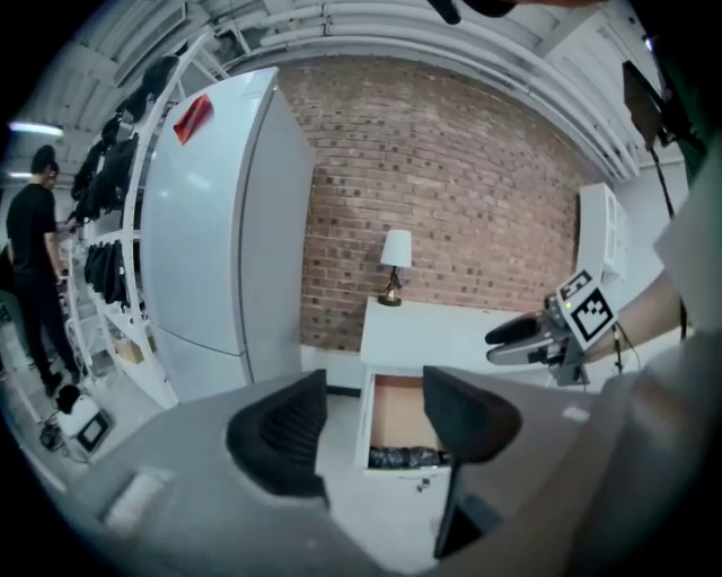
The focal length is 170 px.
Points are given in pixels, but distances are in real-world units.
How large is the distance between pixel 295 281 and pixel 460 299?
949 mm

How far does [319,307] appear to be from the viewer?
98.0 cm

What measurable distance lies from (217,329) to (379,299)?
684 mm

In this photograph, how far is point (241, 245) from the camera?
38.5 centimetres

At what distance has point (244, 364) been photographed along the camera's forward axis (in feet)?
1.340

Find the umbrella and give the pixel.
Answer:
(406, 459)

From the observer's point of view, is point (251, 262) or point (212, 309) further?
point (251, 262)

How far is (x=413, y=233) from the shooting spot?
2.946 feet

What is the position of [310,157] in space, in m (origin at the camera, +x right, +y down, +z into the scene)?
(-0.275, -0.621, 0.696)

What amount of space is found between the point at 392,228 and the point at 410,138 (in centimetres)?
55.8

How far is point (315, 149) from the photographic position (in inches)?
31.54

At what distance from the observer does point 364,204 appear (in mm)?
868

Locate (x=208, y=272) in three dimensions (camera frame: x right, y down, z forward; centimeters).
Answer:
(-40.4, -3.0, 33.9)

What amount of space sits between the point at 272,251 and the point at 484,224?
1.119 metres

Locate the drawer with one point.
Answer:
(363, 423)

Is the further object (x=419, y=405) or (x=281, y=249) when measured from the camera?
(x=281, y=249)

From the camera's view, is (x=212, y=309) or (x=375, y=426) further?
(x=375, y=426)

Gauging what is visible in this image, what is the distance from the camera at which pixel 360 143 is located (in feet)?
2.610

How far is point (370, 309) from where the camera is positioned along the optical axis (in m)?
0.753
